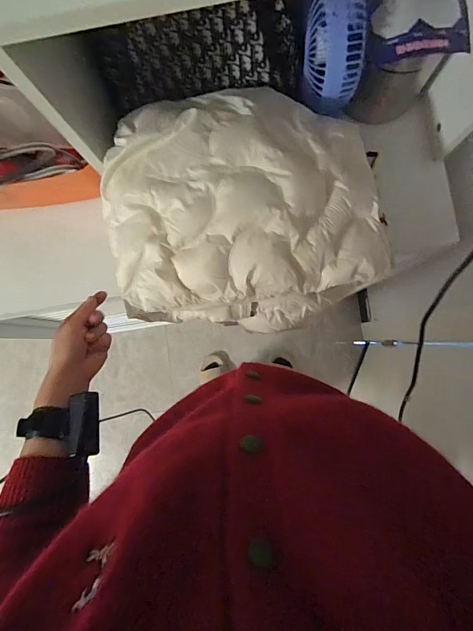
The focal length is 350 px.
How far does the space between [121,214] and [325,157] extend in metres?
0.275

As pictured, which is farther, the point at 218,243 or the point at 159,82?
the point at 159,82

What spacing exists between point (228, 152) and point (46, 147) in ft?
1.001

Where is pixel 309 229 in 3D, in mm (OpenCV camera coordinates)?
(93, -111, 450)

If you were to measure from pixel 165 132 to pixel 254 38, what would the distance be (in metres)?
0.173

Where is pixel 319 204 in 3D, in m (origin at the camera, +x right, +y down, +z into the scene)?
(0.107, -0.143, 0.452)

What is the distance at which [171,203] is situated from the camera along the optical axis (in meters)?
0.434

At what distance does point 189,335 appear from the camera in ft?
4.625

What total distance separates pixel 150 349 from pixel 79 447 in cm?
105.2

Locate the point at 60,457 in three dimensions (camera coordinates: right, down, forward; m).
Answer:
(-0.194, 0.156, 0.387)

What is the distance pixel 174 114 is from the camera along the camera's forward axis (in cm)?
43.9

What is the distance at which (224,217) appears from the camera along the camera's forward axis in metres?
0.423

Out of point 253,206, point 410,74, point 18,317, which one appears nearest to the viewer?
point 253,206

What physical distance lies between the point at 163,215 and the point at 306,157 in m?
0.193

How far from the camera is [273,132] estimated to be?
0.440m

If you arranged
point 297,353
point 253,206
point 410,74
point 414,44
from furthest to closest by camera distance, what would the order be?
point 297,353 → point 410,74 → point 414,44 → point 253,206

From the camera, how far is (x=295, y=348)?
1.399 metres

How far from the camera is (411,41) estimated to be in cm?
47.5

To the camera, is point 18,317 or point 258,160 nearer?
point 258,160

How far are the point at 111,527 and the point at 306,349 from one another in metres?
1.228

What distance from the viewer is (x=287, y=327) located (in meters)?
0.517

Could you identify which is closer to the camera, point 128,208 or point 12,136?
point 128,208

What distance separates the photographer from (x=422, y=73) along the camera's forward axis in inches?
21.70
